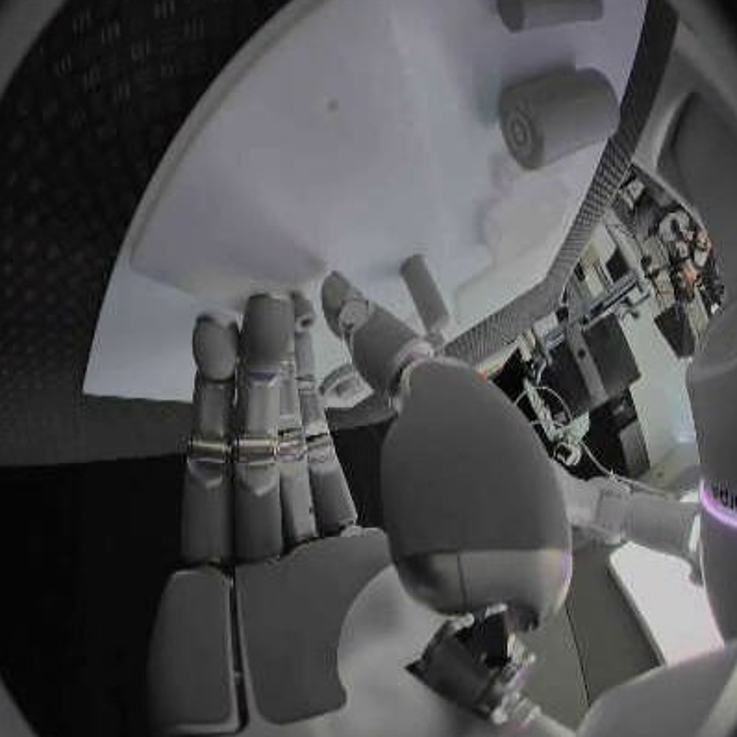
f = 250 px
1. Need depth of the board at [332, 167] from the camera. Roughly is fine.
Approx. 3 inches
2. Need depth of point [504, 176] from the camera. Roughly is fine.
Approx. 5 inches
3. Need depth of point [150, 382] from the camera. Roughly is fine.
Approx. 5 inches
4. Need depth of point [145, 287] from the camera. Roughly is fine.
Approx. 3 inches
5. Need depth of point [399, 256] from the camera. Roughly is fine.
Approx. 5 inches
